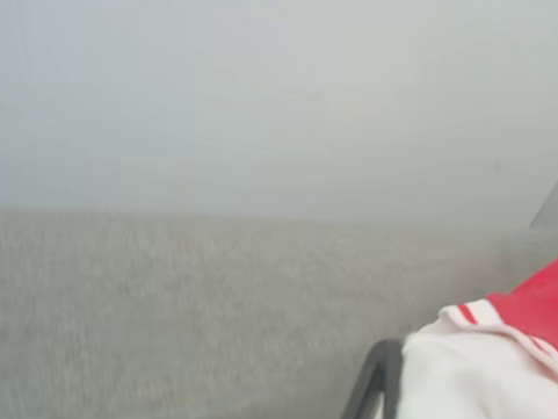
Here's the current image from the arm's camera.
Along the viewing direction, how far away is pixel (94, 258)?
25.5 centimeters
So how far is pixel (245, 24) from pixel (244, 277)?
24.3 centimeters
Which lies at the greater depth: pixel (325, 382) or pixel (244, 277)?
Pixel (244, 277)
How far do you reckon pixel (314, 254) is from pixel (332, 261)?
0.9 centimeters
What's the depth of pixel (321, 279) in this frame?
26.8 centimeters
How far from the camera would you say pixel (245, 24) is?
43.9 centimeters
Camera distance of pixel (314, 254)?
28.3 centimeters
